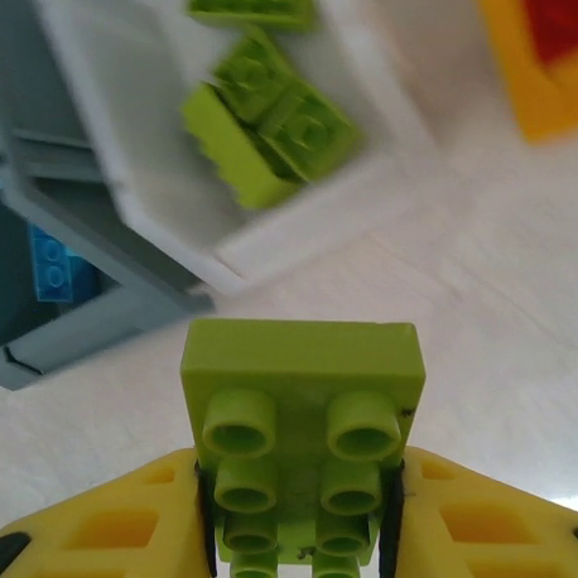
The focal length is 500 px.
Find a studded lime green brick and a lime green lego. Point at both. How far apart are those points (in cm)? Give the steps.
Studded lime green brick: pixel (285, 8), depth ≈ 22.7 cm
Lime green lego: pixel (302, 408), depth ≈ 7.4 cm
Offset across the image ≈ 14.8 cm
Depth offset = 22.7 - 7.4 = 15.3 cm
Total distance = √(offset across the image² + depth offset²) = √(14.8² + 15.3²) = 21.3 cm
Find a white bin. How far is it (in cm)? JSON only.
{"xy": [131, 52], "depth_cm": 24.1}
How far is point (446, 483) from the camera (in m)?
0.075
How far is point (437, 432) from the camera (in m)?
0.241
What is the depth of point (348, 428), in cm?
6.9
